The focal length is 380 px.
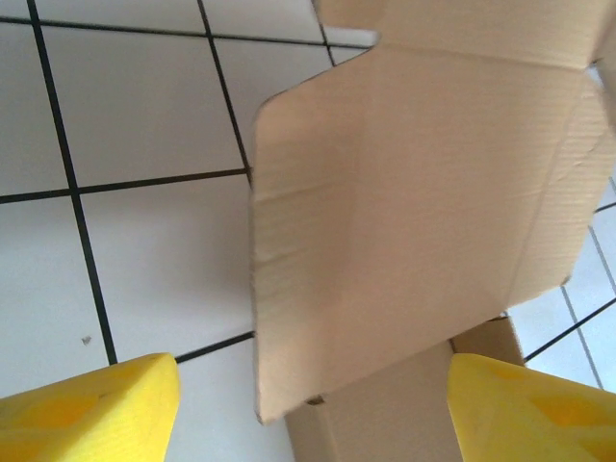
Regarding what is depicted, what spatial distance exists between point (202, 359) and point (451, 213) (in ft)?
0.492

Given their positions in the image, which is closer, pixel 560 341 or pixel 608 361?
pixel 560 341

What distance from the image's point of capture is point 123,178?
0.694 ft

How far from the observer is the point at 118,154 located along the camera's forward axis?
0.214 meters

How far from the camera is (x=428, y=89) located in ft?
0.456

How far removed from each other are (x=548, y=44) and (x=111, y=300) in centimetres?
24.0

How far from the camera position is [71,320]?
0.184m

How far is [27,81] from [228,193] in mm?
121

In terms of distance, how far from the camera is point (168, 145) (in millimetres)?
228

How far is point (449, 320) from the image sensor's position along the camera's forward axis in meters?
0.216

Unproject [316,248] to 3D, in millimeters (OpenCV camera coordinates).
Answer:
(4, 6, 135)

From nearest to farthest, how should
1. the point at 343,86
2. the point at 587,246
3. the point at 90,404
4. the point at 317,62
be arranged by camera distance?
the point at 90,404 < the point at 343,86 < the point at 317,62 < the point at 587,246

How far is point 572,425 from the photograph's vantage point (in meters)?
0.061

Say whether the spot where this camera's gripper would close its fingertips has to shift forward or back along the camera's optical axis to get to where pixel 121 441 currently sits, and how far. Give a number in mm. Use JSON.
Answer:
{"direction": "back", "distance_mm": 26}

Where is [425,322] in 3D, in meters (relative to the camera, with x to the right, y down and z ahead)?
(0.064, 0.048, 0.203)

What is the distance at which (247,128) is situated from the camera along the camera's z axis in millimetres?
257

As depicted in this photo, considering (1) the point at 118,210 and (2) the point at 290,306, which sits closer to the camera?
(2) the point at 290,306

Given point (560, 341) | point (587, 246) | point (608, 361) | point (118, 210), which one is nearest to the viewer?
point (118, 210)

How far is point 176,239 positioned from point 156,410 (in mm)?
145

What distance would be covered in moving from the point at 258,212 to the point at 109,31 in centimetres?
19.4

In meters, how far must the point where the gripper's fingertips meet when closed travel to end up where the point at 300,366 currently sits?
0.063

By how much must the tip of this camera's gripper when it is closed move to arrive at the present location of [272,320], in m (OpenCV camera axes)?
(-0.013, -0.004, 0.039)

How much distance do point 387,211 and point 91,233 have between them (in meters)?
0.151

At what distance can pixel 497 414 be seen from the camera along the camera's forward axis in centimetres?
7.0

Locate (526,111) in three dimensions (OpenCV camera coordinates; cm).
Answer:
(10.3, -5.7, 17.6)

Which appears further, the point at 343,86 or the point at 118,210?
the point at 118,210

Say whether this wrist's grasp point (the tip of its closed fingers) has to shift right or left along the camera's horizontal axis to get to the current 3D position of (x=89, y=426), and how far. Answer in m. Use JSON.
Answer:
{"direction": "left", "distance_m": 0.036}
